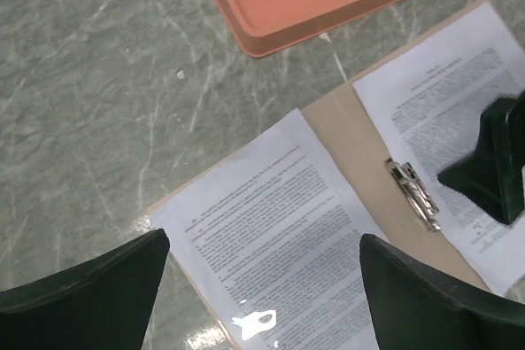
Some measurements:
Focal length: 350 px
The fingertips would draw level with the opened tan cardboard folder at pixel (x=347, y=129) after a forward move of 24.2 cm.
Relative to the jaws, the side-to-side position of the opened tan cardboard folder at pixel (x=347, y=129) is 8.8 cm to the right.
